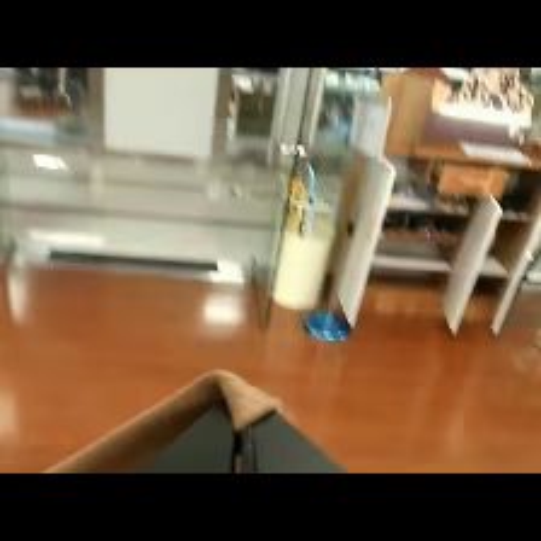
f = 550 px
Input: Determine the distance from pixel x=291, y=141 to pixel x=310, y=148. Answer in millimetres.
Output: 95 mm
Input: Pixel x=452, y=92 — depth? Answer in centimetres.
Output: Roughly 209.1 cm.
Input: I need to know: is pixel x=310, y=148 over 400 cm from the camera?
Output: No.
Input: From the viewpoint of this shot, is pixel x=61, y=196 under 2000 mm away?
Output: No.
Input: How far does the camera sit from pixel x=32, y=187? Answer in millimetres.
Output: Around 2536 mm.
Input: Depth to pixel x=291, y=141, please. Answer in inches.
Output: That's 93.0 in.
